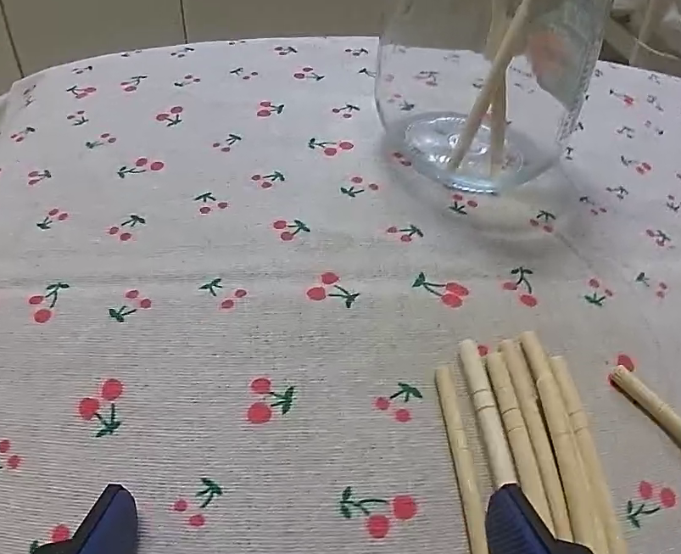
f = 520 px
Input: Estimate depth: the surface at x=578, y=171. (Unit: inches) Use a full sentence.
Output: The surface at x=578, y=171 lies at roughly 8.9 inches from the camera.
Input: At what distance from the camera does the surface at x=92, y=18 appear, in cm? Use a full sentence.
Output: From the viewpoint of this photo, the surface at x=92, y=18 is 83.7 centimeters away.
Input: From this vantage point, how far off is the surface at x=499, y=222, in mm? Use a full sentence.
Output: The distance between the lens and the surface at x=499, y=222 is 195 millimeters.
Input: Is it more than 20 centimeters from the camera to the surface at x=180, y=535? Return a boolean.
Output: False
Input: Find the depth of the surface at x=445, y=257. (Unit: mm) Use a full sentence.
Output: Looking through the camera, the surface at x=445, y=257 is about 180 millimeters away.
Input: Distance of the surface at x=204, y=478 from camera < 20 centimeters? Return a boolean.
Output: True
